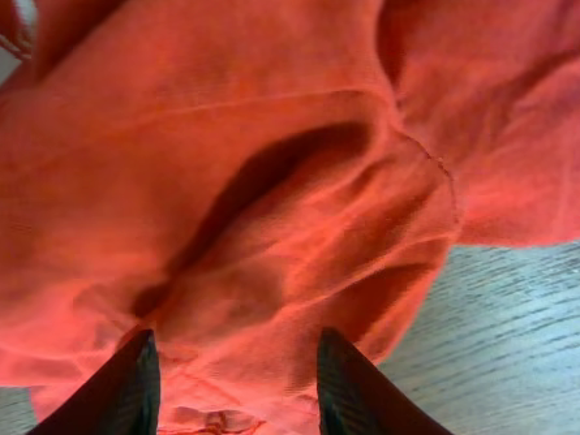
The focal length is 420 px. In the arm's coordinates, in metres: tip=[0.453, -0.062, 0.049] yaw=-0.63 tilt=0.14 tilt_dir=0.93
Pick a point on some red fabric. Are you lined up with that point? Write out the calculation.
Red fabric: at (263, 128)
Spot straight below the gripper: (238, 274)
Gap right in the image ~ 0.006 m
Gap up in the image ~ 0.044 m
Image right, in the arm's axes = (cos(yaw), sin(yaw)) = (cos(-0.63), sin(-0.63)) = (0.808, -0.589)
Image up, in the arm's axes = (-sin(yaw), cos(yaw)) = (0.589, 0.808)
Move = gap right * image right + gap up * image up = 0.006 * (0.808, -0.589) + 0.044 * (0.589, 0.808) = (0.031, 0.032) m
Goal = tip + move = (0.453, -0.062) + (0.031, 0.032) = (0.484, -0.030) m
Distance to move = sqrt(0.031**2 + 0.032**2) = 0.045 m
Lined up (within 0.02 m)? 0.045 >= 0.02, so no
